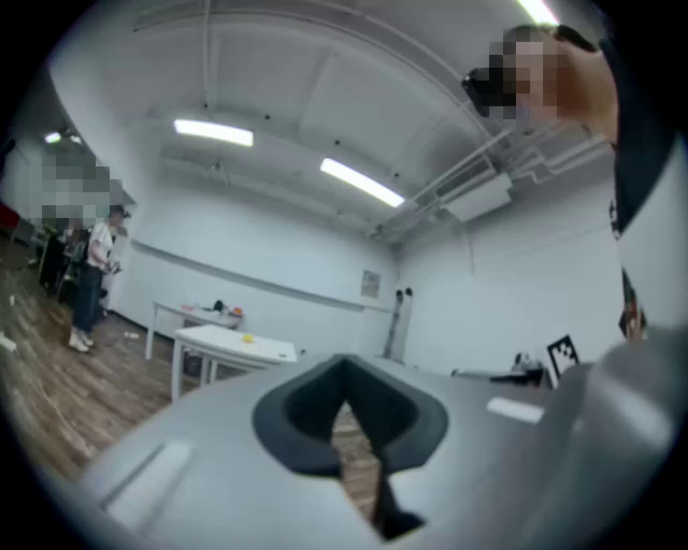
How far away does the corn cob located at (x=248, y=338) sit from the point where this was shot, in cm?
112.4cm.

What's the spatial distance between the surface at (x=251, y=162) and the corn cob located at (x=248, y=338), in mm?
2877mm.

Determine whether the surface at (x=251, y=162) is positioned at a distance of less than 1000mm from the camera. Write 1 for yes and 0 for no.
0

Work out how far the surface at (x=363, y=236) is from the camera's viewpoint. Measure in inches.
140.3in.

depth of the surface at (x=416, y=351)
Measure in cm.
266.9cm.

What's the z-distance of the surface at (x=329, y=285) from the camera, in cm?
306.7cm.

